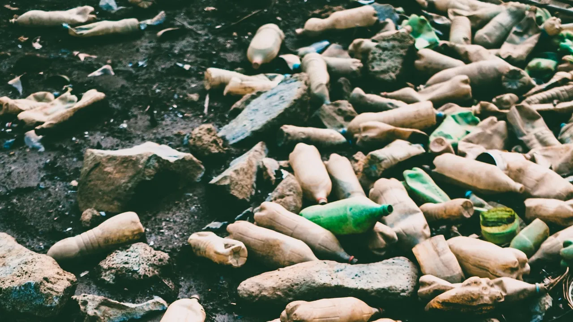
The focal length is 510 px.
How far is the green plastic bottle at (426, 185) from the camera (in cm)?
325.0
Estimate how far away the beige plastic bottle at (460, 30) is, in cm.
476.6
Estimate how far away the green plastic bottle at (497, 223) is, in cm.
289.3
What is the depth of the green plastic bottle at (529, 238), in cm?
285.7
